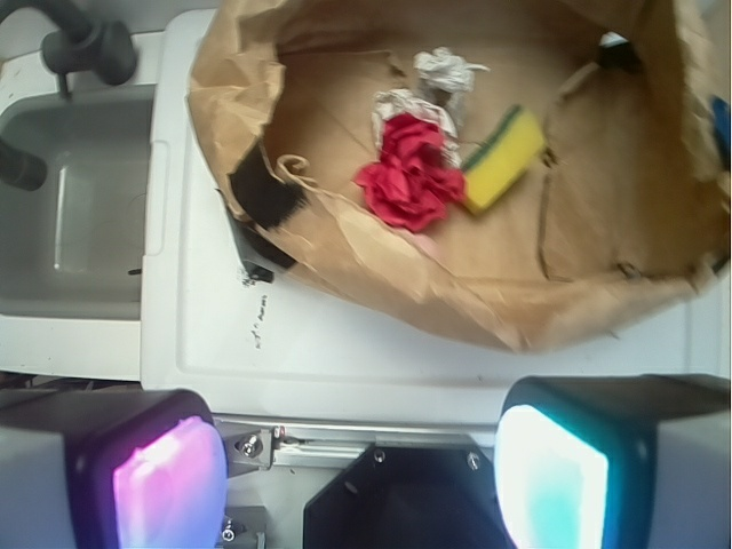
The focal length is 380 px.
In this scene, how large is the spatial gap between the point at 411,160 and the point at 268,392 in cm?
17.3

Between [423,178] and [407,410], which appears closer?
[423,178]

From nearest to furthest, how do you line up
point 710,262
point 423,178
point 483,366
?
point 710,262
point 423,178
point 483,366

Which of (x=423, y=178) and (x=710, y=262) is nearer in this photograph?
(x=710, y=262)

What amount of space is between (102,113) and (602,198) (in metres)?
0.387

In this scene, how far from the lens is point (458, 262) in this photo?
244 mm

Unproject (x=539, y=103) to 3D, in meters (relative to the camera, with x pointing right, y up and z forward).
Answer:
(0.131, 0.121, 0.250)

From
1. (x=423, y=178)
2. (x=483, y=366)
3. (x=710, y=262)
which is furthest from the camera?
(x=483, y=366)

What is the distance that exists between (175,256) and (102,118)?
0.155 metres

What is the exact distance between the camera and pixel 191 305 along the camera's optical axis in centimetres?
25.8

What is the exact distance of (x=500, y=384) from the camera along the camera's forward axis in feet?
0.809

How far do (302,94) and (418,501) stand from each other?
0.272 metres

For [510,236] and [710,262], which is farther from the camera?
[510,236]

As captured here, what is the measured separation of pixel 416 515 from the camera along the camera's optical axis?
0.690 feet

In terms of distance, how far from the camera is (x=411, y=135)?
7.76 inches

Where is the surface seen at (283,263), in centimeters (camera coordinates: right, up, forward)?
(-3.5, 0.9, 20.3)

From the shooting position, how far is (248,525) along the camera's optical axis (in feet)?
0.853

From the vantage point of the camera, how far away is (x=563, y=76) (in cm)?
25.0

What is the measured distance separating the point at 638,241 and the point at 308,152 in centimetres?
22.4

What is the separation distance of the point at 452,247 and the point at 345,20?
169mm

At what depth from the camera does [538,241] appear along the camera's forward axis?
244 millimetres

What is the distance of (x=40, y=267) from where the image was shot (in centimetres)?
32.6

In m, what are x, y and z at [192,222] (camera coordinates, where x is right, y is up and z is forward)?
(-0.108, 0.040, 0.261)
